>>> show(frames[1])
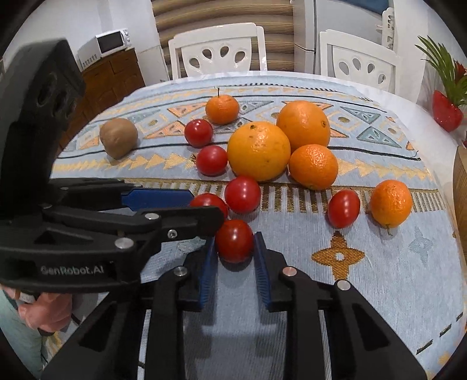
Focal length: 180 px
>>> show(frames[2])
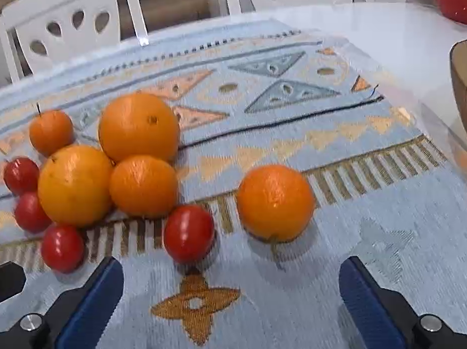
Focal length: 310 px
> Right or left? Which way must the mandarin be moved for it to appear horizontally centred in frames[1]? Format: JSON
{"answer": "left"}
